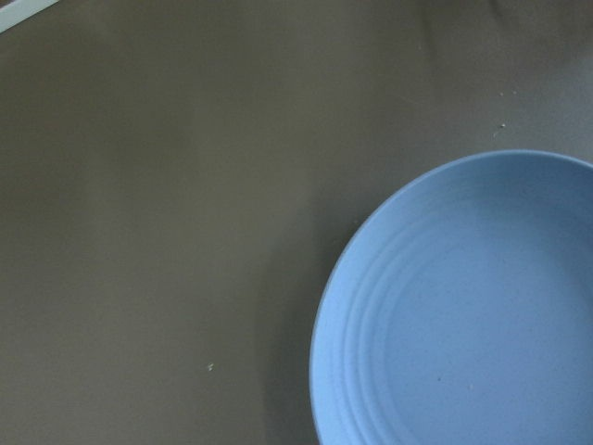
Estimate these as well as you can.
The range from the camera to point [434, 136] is 25.6 centimetres.
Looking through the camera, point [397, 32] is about 25.9 centimetres away.
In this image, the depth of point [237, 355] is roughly 24.1 centimetres.
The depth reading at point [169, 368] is 23.8 centimetres.
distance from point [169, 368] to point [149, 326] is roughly 2.5 centimetres
